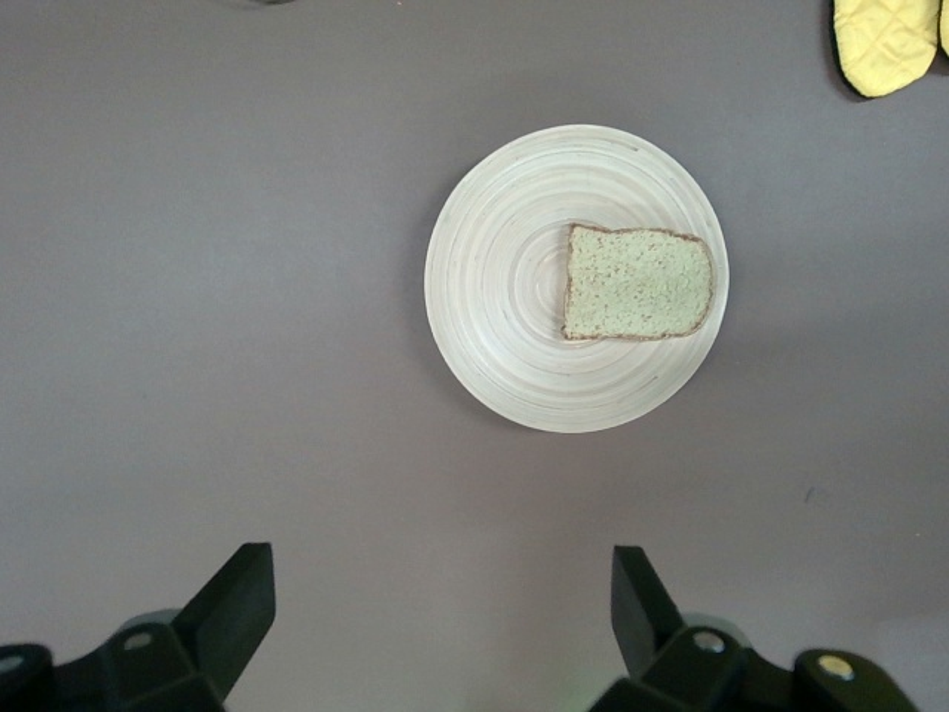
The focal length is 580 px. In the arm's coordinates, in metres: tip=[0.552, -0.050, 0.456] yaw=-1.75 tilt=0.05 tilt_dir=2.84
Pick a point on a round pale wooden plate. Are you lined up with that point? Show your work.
Round pale wooden plate: at (496, 297)
Going straight down, the gripper lands at: (472, 366)
Offset right in the image ≈ 0.026 m
Offset up in the image ≈ 0.070 m
Image right, in the arm's axes = (cos(yaw), sin(yaw)) = (cos(-1.75), sin(-1.75)) = (-0.178, -0.984)
Image up, in the arm's axes = (-sin(yaw), cos(yaw)) = (0.984, -0.178)
Move = offset right × image right + offset up × image up = 0.026 × (-0.178, -0.984) + 0.070 × (0.984, -0.178) = (0.064, -0.038) m
New position = tip + move = (0.552, -0.050) + (0.064, -0.038) = (0.616, -0.088) m
Distance to move = √(0.064² + (-0.038)²) = 0.074 m
Lined up (within 0.02 m)? 0.074 ≥ 0.02, so no
